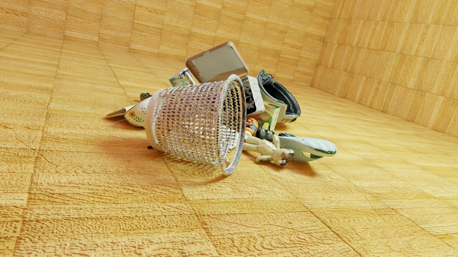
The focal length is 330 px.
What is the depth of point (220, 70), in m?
1.032
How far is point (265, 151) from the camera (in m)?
0.871
